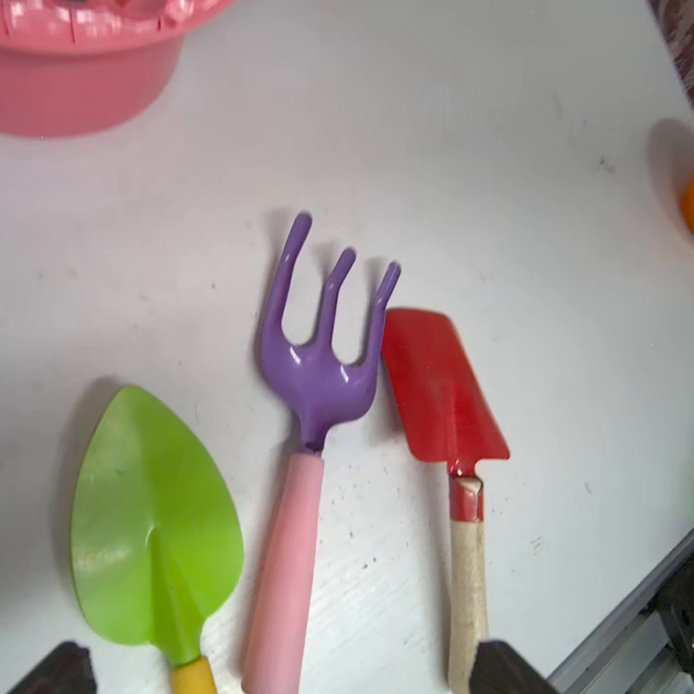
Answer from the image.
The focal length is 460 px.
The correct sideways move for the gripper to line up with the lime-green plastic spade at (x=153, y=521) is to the left.
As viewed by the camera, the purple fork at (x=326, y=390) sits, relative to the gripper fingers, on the right.
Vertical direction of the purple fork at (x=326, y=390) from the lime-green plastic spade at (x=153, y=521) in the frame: up
